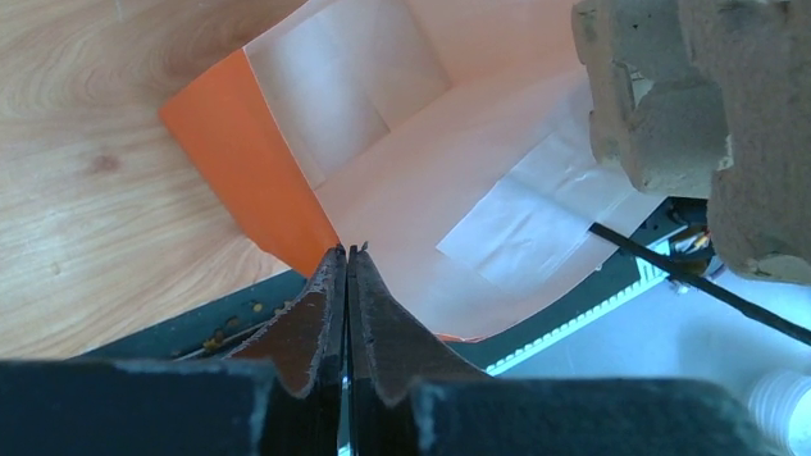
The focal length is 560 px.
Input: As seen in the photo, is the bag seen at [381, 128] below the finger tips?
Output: No.
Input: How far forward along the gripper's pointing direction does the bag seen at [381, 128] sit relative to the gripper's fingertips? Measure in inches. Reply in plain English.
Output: Around 9.3in to go.
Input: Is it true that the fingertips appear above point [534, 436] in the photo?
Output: Yes.
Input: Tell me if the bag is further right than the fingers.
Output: yes
